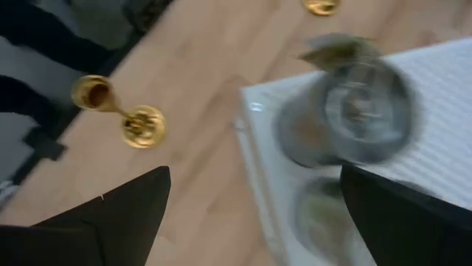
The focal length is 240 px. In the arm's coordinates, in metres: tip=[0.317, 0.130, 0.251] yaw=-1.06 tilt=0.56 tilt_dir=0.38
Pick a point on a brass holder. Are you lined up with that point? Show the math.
Brass holder: at (143, 122)
Where the gripper would land: (227, 179)
Offset right in the image ≈ -0.128 m
Offset up in the image ≈ 0.085 m
Image right, in the arm's axes = (cos(yaw), sin(yaw)) = (cos(-1.06), sin(-1.06)) = (0.489, -0.872)
Image up, in the arm's axes = (-sin(yaw), cos(yaw)) = (0.872, 0.489)
Move = offset right × image right + offset up × image up = -0.128 × (0.489, -0.872) + 0.085 × (0.872, 0.489) = (0.012, 0.153) m
Target = tip + move = (0.317, 0.130) + (0.012, 0.153) = (0.329, 0.283) m
Length of the move = √(0.012² + 0.153²) = 0.153 m
Lined up (within 0.02 m)? 0.153 ≥ 0.02, so no
